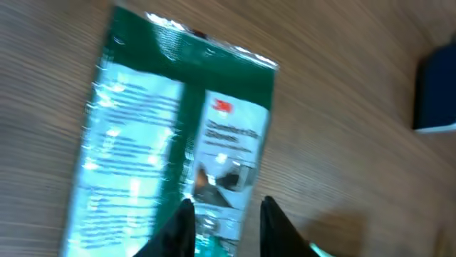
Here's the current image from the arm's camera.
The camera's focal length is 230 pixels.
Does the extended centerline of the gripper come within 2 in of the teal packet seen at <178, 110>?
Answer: Yes
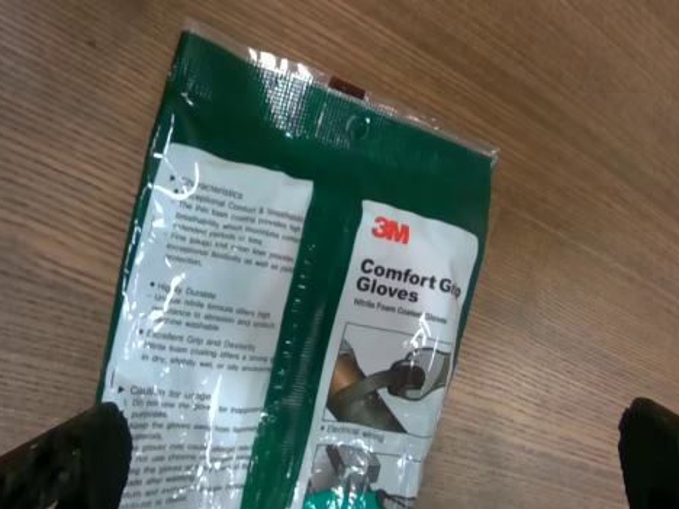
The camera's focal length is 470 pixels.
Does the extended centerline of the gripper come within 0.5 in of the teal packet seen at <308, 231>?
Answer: No
